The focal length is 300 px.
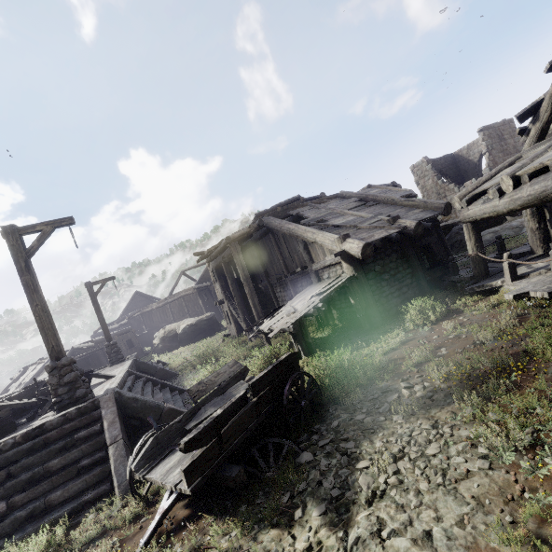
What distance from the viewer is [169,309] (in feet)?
123

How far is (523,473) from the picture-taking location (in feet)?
9.71

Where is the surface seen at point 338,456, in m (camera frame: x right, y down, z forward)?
(0.87, 2.54, 4.23)

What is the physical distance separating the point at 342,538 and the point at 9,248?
29.6ft

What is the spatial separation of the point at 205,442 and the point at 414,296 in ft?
30.0

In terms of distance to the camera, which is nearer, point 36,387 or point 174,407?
point 174,407

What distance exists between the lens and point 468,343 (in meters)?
6.13

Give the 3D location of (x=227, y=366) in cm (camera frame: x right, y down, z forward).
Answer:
(-113, 213, 703)

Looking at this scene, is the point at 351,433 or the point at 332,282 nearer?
the point at 351,433

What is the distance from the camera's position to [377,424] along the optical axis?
183 inches

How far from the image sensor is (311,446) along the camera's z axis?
474cm

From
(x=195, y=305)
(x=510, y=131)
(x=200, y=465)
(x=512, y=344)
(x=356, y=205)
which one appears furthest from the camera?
(x=195, y=305)

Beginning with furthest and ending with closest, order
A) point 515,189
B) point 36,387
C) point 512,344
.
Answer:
point 36,387
point 515,189
point 512,344

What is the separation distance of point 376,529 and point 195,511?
8.69 ft

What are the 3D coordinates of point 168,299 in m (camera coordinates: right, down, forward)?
(-13.59, 2.98, 37.65)

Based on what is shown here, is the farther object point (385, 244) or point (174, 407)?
point (385, 244)

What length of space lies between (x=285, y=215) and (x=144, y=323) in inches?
1234

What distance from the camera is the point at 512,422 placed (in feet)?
11.2

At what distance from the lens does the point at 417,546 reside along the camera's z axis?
2670 mm

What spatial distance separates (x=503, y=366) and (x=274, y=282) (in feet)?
39.9

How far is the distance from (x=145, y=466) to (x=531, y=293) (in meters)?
8.43

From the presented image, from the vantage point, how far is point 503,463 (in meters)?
3.14

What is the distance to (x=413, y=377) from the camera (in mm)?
5648
